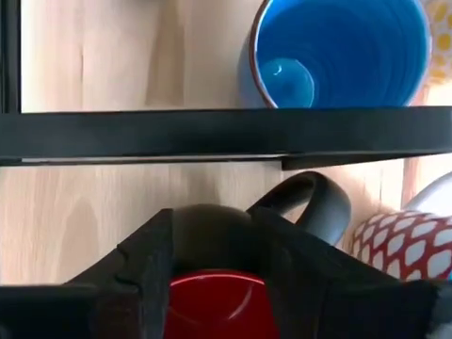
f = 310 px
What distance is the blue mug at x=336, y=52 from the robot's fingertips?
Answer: About 0.156 meters.
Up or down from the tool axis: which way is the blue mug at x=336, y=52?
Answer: Up.
